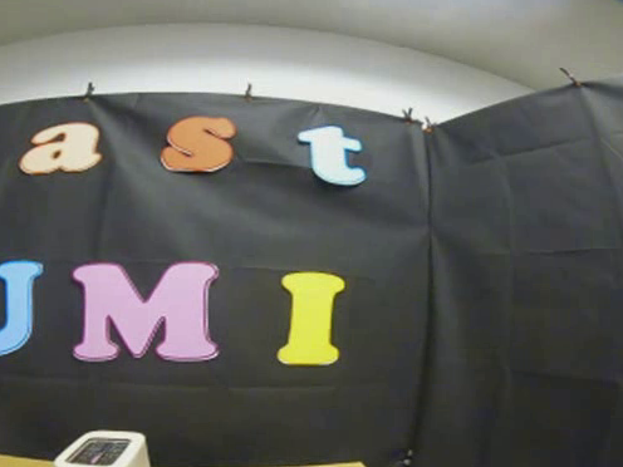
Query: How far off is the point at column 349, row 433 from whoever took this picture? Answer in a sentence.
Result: The camera is 91.0 cm from the point at column 349, row 433.
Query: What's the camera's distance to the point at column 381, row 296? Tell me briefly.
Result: About 105.9 cm.
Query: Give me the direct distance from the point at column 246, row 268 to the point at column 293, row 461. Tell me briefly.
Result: Around 60.8 cm.
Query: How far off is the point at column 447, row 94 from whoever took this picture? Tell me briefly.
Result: Roughly 147.0 cm from the viewpoint.
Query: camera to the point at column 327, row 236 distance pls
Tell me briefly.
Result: Depth: 107.1 cm.
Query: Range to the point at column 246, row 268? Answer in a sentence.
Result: The depth is 98.0 cm.
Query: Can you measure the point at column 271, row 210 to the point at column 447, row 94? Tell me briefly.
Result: Around 107.2 cm.
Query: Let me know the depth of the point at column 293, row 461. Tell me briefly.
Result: Around 84.2 cm.
